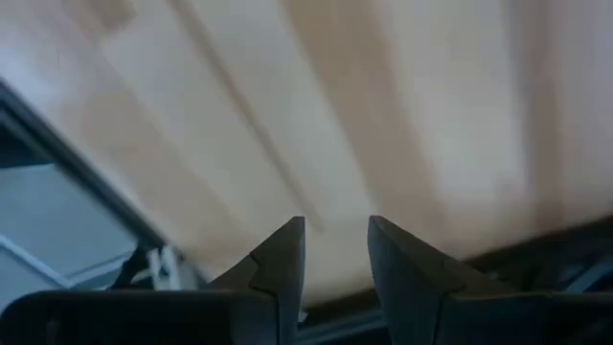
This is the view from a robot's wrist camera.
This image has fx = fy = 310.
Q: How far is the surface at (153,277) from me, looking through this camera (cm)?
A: approx. 22.1 cm
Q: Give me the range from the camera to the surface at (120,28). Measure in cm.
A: approx. 14.3 cm
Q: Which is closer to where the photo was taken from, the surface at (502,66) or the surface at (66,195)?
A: the surface at (502,66)
